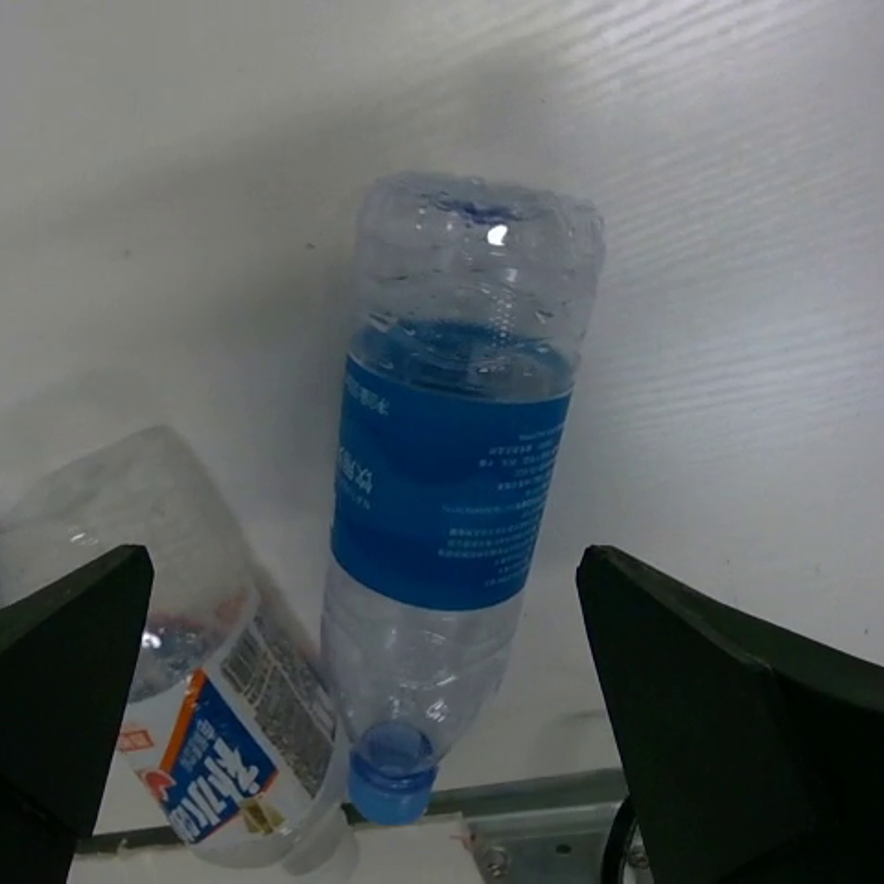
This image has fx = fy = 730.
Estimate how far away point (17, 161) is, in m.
0.22
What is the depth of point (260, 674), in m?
0.25
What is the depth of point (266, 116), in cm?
20.7
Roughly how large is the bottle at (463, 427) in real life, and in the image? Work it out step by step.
Physical size: about 20.5 cm
Edges: (432, 787), (485, 183)
Size in pixels = sqrt((485 - 432)^2 + (787 - 183)^2) = 606 px
